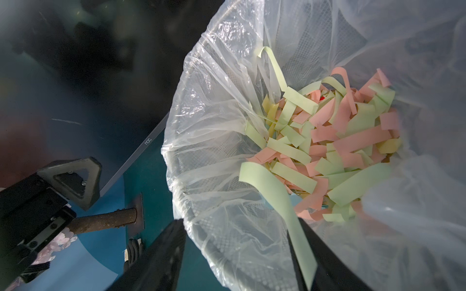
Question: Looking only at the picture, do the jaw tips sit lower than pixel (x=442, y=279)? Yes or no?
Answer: No.

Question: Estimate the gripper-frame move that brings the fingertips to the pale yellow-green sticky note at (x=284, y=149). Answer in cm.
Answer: It's 8.5 cm right, 5.2 cm down and 17.9 cm forward.

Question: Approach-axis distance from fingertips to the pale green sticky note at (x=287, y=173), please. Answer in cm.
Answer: Close to 15.7 cm.

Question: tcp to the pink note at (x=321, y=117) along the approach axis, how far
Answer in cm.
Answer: Around 18.0 cm to go.

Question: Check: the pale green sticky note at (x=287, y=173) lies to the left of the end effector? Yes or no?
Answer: no

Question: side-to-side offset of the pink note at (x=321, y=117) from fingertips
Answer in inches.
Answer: About 5.3 in right.

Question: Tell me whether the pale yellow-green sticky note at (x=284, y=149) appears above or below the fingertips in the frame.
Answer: In the frame, the pale yellow-green sticky note at (x=284, y=149) is above the fingertips.

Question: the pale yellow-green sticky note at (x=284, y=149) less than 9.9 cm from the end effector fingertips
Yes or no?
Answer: no

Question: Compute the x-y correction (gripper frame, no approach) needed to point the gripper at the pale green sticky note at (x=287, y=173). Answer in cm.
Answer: Aligning the claw with the pale green sticky note at (x=287, y=173) in the end effector's frame takes 8.8 cm right and 8.2 cm down.

